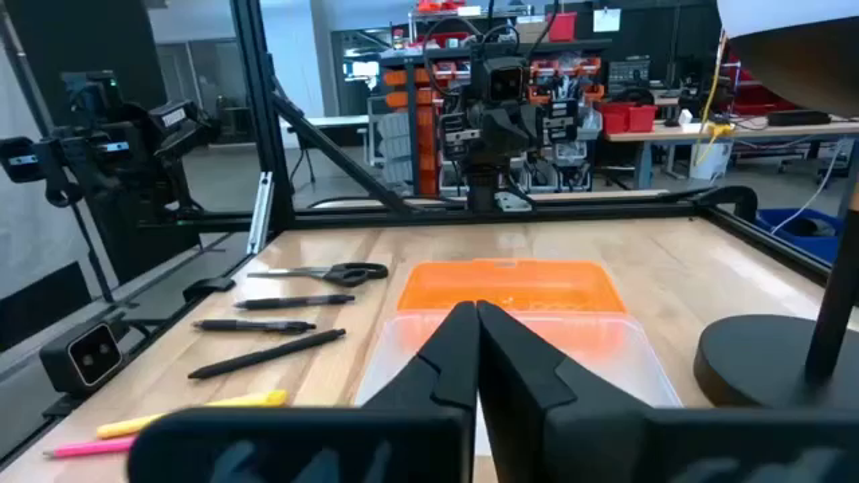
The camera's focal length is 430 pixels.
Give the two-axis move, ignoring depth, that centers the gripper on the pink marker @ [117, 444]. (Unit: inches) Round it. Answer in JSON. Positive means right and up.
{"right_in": -9, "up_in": -8}
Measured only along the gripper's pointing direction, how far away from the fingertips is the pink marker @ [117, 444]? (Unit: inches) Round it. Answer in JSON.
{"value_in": 6}
